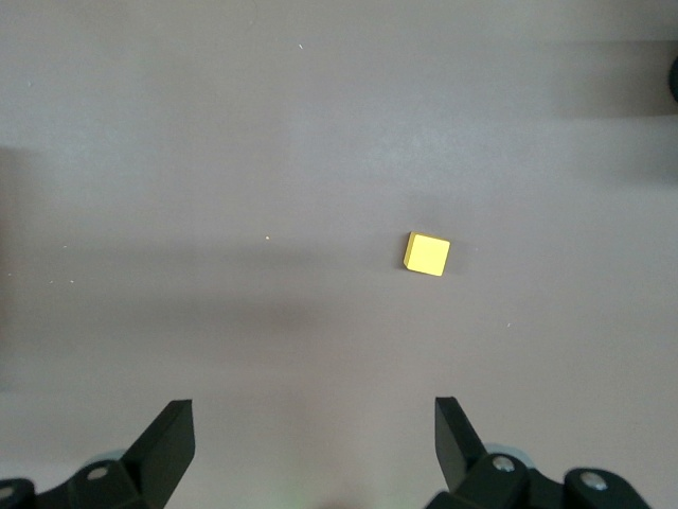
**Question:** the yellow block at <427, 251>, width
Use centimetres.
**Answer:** 5.3

